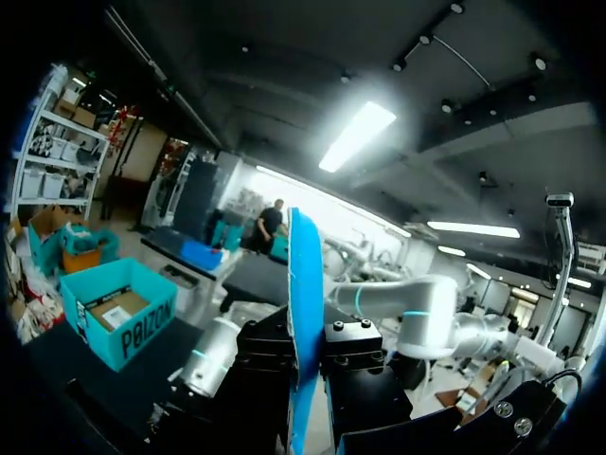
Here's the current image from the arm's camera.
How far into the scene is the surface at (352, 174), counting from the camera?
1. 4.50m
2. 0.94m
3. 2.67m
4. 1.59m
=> 1
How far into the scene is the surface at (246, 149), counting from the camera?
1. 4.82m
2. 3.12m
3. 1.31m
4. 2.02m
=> 1
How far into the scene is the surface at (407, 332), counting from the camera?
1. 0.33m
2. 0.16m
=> 1
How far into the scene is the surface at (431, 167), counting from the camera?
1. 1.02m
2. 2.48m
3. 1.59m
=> 2
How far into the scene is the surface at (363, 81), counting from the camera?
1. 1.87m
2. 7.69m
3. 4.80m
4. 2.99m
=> 1
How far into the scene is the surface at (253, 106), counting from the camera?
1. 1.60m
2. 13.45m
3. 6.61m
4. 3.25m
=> 4
